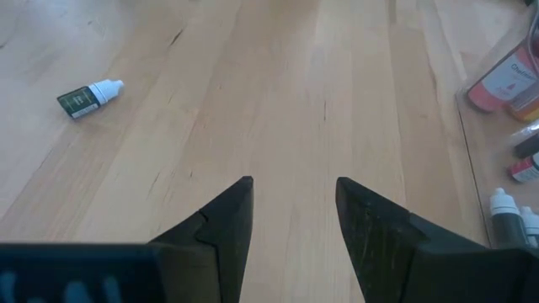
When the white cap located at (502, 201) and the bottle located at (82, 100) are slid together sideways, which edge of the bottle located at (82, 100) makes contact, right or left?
Right.
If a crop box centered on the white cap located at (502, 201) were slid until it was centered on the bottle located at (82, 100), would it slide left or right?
Left.
